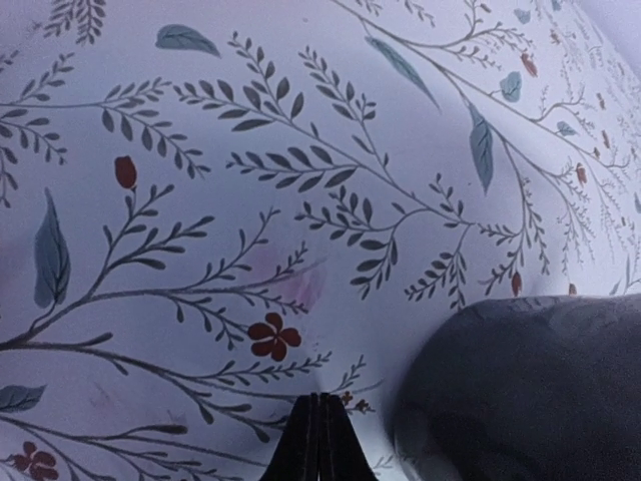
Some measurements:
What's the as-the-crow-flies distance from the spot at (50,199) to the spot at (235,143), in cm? 5.8 cm
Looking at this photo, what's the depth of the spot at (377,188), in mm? 112 mm
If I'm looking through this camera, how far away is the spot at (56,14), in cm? 7.8 cm
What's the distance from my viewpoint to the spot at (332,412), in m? 0.079 m
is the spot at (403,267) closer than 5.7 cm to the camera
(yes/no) no
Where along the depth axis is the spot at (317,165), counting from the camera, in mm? 105 mm
